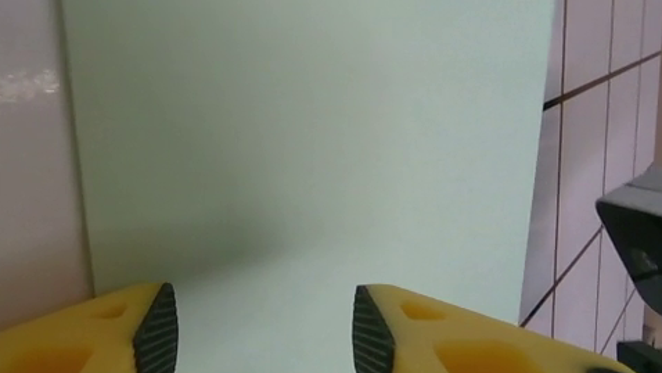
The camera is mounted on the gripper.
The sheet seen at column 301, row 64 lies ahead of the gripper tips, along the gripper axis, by 3 cm.
